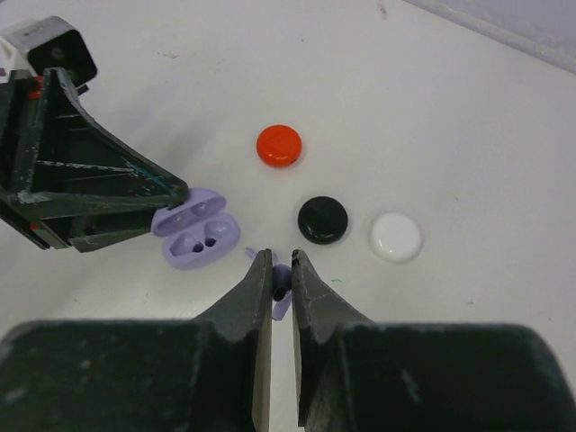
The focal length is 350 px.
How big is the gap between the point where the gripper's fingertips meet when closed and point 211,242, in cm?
8.1

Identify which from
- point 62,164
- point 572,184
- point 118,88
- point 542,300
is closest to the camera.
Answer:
point 62,164

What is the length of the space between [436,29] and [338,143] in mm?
229

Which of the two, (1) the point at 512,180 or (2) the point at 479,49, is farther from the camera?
(2) the point at 479,49

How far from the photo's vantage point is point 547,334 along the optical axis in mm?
310

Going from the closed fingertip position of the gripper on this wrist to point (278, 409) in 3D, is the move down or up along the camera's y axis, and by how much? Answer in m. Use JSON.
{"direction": "down", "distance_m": 0.142}

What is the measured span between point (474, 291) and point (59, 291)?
1.276ft

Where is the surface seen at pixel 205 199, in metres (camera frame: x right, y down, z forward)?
(-0.048, -0.010, 0.204)

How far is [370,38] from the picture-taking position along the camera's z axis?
0.456 metres

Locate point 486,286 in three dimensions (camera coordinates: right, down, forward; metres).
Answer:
(0.186, 0.065, 0.327)

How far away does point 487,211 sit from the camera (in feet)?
1.175

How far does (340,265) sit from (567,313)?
21.0cm

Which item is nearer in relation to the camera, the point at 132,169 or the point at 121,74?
the point at 132,169

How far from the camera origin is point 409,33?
0.459 metres

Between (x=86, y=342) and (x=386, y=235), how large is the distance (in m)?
0.315

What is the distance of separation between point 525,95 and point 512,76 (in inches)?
1.26

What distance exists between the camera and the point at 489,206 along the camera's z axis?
14.19 inches

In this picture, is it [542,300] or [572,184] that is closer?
[542,300]

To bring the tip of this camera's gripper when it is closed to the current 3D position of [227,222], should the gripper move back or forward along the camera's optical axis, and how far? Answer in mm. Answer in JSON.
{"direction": "forward", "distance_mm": 65}

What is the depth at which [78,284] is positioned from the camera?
329 millimetres

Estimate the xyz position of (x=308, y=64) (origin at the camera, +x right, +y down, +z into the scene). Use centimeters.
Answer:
(2.5, -19.2, 43.9)

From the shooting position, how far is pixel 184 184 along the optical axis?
20.2cm

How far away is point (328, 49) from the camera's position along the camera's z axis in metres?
0.449

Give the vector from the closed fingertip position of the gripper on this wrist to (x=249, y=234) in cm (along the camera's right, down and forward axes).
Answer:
(-3.6, 0.0, 20.0)

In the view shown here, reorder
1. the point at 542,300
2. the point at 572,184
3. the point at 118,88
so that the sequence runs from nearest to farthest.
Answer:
the point at 542,300 < the point at 572,184 < the point at 118,88

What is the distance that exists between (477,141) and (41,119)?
0.404 metres

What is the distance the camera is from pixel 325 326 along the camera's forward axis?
0.072 metres
